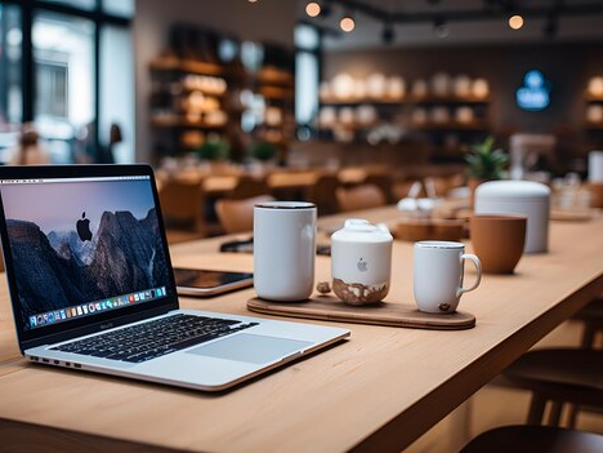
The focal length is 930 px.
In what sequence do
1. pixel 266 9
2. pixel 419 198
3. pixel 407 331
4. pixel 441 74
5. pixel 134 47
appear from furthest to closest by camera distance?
pixel 441 74, pixel 266 9, pixel 134 47, pixel 419 198, pixel 407 331

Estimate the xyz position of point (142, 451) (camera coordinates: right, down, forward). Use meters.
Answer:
(-0.14, 0.20, 0.81)

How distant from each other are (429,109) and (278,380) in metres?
16.5

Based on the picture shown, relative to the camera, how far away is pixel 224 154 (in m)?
7.23

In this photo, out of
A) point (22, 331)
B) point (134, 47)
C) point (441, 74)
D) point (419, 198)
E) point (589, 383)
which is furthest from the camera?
point (441, 74)

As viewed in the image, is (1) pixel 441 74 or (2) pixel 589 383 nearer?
(2) pixel 589 383

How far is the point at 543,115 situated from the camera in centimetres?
1675

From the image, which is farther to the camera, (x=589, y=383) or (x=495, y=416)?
(x=495, y=416)

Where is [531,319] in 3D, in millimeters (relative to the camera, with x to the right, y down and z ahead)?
(356, 144, 1450)

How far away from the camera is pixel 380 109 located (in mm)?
17590

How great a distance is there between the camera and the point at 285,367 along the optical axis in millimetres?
1105

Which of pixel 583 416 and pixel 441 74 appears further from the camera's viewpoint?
pixel 441 74

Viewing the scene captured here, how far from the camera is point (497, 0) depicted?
1251 centimetres

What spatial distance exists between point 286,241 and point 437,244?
23cm

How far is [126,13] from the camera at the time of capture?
35.5 feet

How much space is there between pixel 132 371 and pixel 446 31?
15.4 metres

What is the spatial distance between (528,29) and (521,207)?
14.3m

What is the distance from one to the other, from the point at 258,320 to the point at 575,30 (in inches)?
603

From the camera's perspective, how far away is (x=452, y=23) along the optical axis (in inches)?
621

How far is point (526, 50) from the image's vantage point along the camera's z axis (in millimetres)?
16723

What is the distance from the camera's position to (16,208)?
3.85 ft

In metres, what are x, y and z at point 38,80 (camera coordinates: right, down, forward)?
(-2.79, -1.54, 9.69)

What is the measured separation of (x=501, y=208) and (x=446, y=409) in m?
1.31
